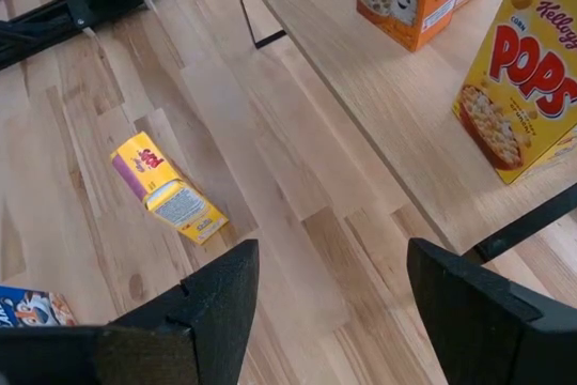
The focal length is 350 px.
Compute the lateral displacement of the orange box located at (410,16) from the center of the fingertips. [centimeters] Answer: 7.1 cm right.
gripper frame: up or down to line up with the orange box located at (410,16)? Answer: Go up.
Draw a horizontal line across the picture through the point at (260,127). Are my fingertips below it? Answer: Yes.
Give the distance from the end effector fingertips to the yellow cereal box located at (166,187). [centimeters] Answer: It measures 22.4 cm.
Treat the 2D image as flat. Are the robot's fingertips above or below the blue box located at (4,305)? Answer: In the 2D image, the robot's fingertips are above the blue box located at (4,305).
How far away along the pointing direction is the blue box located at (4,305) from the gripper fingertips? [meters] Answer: 0.163 m forward.
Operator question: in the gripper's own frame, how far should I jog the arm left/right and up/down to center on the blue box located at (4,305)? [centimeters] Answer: It's 28.7 cm left and 15.2 cm down in the gripper's frame.
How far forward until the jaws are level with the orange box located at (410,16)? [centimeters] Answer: I'd say 20.1 cm.
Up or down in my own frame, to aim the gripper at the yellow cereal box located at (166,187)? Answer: It's down.
